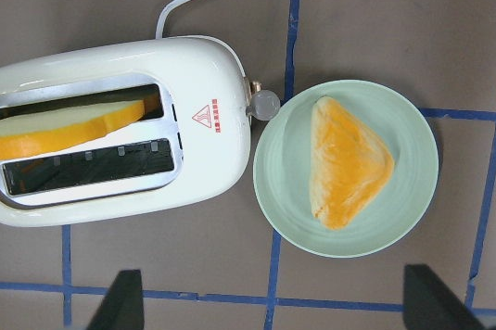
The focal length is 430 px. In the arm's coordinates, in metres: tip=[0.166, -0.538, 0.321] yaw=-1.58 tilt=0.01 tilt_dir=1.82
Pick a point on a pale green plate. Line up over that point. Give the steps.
Pale green plate: at (283, 155)
Spot straight below the gripper: (251, 139)
Error right in the image ~ 0.034 m
Error up in the image ~ -0.019 m
Image right, in the arm's axes = (cos(yaw), sin(yaw)) = (cos(-1.58), sin(-1.58)) = (-0.009, -1.000)
Image up, in the arm's axes = (-sin(yaw), cos(yaw)) = (1.000, -0.009)
Move = error right * image right + error up * image up = 0.034 * (-0.009, -1.000) + (-0.019) * (1.000, -0.009) = (-0.019, -0.034) m
Goal = tip + move = (0.166, -0.538) + (-0.019, -0.034) = (0.147, -0.572) m
Length of the move = sqrt((-0.019)**2 + (-0.034)**2) = 0.039 m
Lined up before moving (within 0.02 m)? 0.039 >= 0.02, so no
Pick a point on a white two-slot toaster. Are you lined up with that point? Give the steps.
White two-slot toaster: at (179, 157)
Spot straight below the gripper: (251, 139)
Error right in the image ~ -0.058 m
Error up in the image ~ 0.011 m (measured in the arm's xy plane; from this camera angle, the point appears below the landing spot)
Image right, in the arm's axes = (cos(yaw), sin(yaw)) = (cos(-1.58), sin(-1.58)) = (-0.009, -1.000)
Image up, in the arm's axes = (-sin(yaw), cos(yaw)) = (1.000, -0.009)
Move = error right * image right + error up * image up = -0.058 * (-0.009, -1.000) + 0.011 * (1.000, -0.009) = (0.012, 0.058) m
Goal = tip + move = (0.166, -0.538) + (0.012, 0.058) = (0.178, -0.480) m
Length of the move = sqrt(0.012**2 + 0.058**2) = 0.059 m
Lined up (within 0.02 m)? 0.059 >= 0.02, so no
